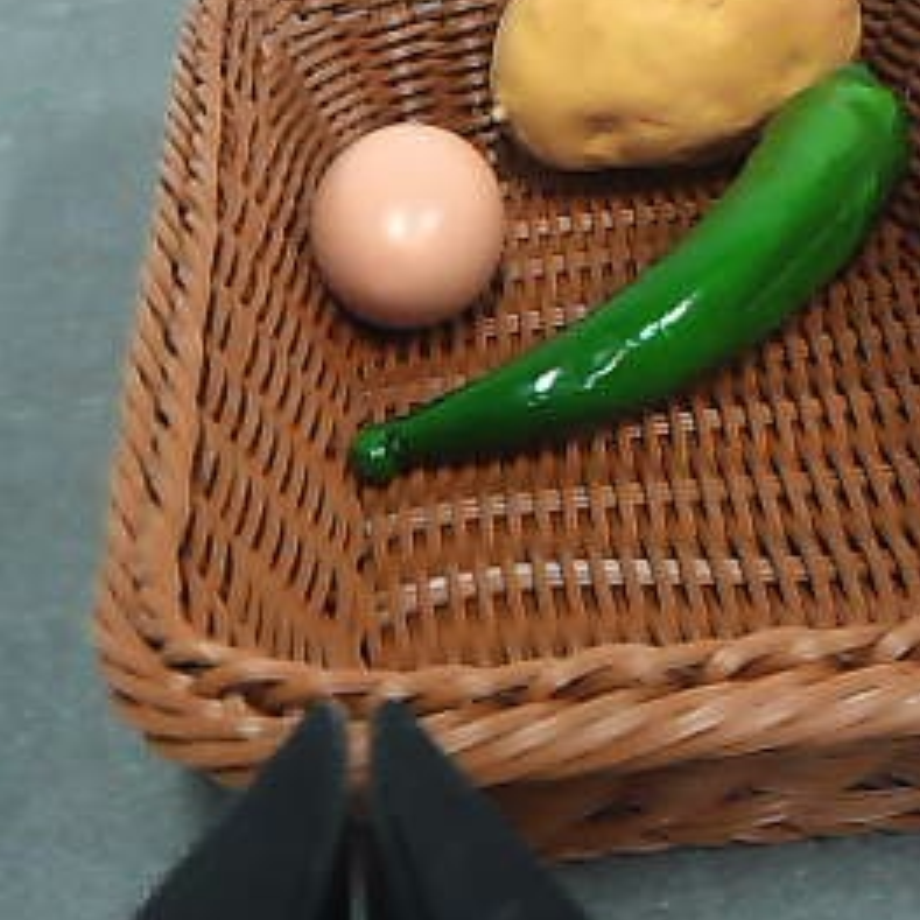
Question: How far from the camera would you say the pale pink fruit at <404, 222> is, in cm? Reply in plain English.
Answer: The distance between the lens and the pale pink fruit at <404, 222> is 33.7 cm.

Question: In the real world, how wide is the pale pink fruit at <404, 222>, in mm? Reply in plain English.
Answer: The pale pink fruit at <404, 222> is approximately 41 mm in width.

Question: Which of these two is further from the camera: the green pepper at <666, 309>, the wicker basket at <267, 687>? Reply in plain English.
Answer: Of the green pepper at <666, 309> and the wicker basket at <267, 687>, the more remote from the camera is the green pepper.

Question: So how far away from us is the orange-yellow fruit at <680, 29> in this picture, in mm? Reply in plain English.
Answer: The depth of the orange-yellow fruit at <680, 29> is 365 mm.

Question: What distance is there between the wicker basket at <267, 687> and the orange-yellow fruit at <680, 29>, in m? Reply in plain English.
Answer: The straight-line distance between the wicker basket at <267, 687> and the orange-yellow fruit at <680, 29> is 0.218 m.

